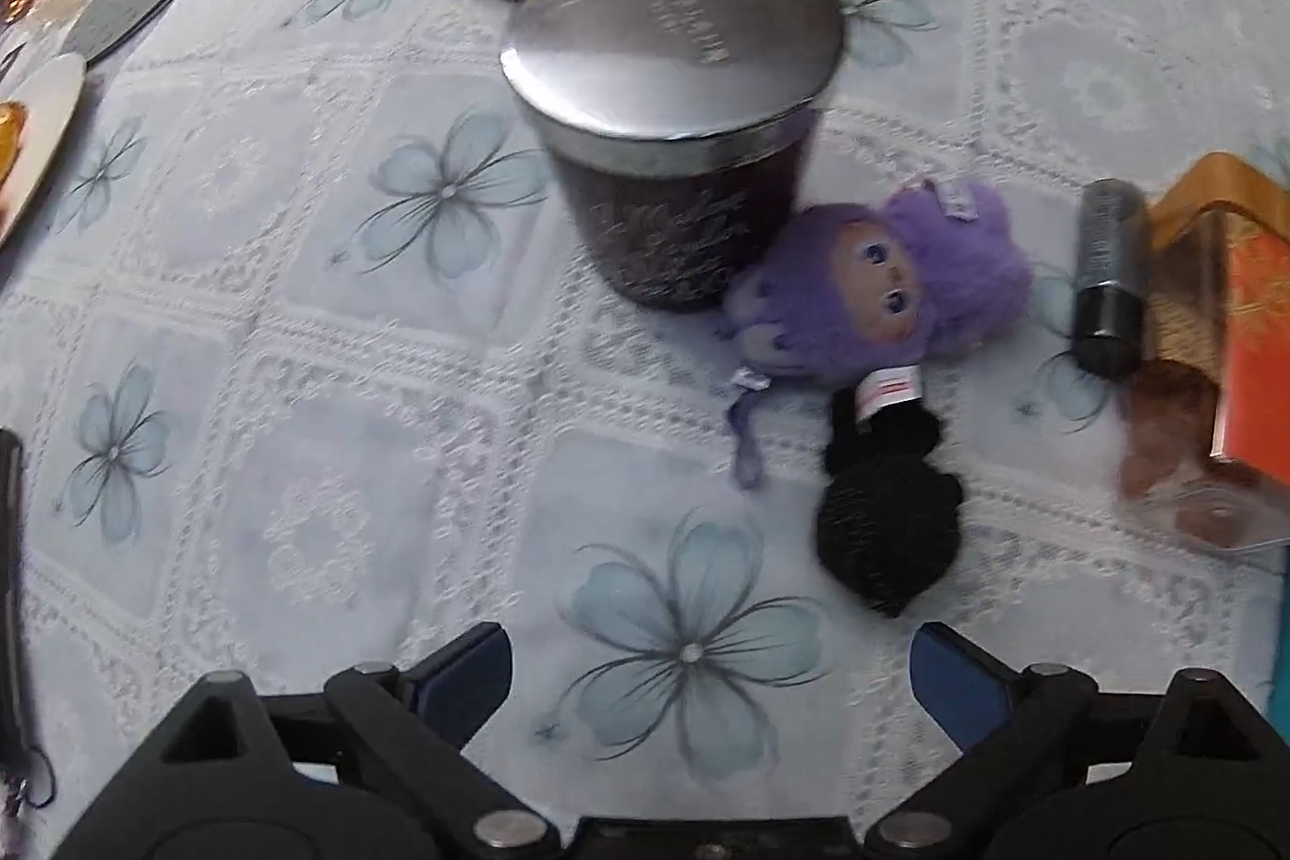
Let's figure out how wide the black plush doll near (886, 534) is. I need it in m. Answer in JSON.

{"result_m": 0.037}

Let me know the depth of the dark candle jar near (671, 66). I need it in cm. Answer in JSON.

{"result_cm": 13.1}

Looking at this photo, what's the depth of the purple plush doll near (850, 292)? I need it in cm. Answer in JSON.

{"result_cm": 18.3}

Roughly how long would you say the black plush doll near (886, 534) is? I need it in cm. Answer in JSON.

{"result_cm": 5.8}

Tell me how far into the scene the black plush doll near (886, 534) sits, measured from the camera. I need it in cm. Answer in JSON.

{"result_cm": 17.6}

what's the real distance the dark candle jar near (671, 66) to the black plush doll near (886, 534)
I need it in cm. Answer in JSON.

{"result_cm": 12.6}

